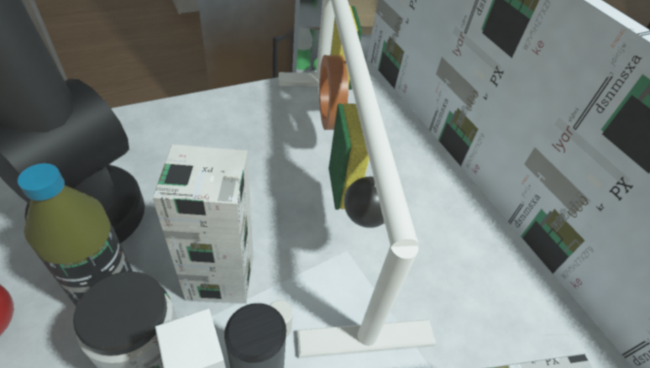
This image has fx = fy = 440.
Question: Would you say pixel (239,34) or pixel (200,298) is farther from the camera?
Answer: Pixel (239,34).

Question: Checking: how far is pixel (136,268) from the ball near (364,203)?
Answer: 30.4 centimetres.

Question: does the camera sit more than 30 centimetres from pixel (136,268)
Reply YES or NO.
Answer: YES.

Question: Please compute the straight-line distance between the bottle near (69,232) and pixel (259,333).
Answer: 19.2 centimetres.

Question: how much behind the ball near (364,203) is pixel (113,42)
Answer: 155.6 centimetres.

